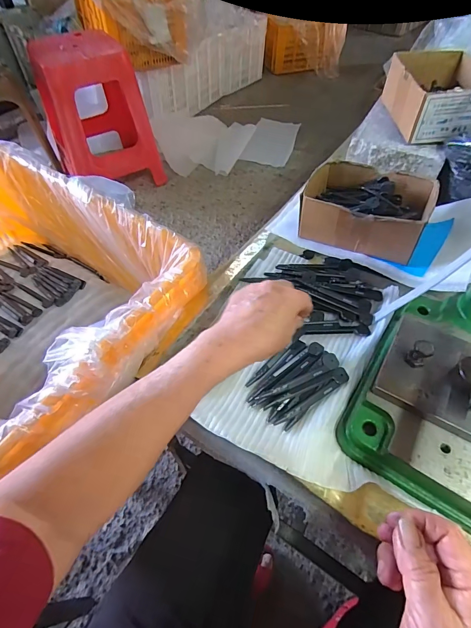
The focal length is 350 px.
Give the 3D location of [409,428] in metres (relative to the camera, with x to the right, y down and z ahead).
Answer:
(0.157, 0.103, 0.316)

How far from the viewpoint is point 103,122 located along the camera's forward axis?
1.377m

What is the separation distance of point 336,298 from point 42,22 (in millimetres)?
1798

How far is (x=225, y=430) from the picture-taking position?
1.113 ft

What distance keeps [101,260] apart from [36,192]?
5.95 inches

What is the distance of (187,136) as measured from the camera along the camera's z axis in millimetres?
1438

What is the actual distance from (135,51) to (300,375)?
141.3 cm

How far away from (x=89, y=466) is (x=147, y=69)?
151.9cm

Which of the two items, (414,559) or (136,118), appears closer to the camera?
(414,559)

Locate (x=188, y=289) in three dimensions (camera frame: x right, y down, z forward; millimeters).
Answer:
(-58, -31, 438)

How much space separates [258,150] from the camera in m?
1.540

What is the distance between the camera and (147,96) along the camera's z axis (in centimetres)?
141.1

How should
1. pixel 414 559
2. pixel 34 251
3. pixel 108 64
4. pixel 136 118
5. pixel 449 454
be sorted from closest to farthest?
pixel 414 559 → pixel 449 454 → pixel 34 251 → pixel 108 64 → pixel 136 118

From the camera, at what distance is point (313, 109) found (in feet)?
5.842

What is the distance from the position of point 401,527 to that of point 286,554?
0.601 metres

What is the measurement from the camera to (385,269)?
1.521ft

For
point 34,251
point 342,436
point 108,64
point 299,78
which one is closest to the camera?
point 342,436

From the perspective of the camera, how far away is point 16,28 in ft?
4.607

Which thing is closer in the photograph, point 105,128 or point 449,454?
point 449,454

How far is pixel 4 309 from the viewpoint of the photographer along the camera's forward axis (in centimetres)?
60.0

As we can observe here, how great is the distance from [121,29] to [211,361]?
54.90 inches

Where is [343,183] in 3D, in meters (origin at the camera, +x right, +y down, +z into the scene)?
(0.165, -0.199, 0.538)

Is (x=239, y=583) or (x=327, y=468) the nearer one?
(x=327, y=468)
